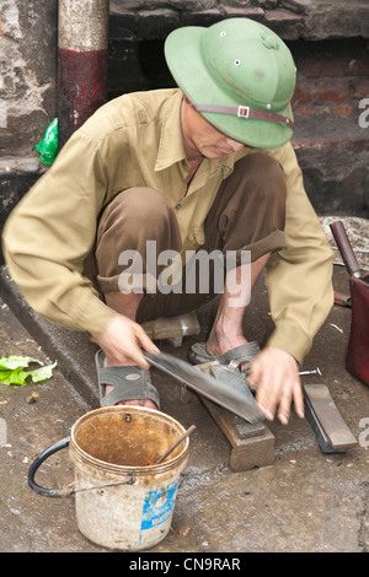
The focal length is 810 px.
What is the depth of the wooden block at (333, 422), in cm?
304.1
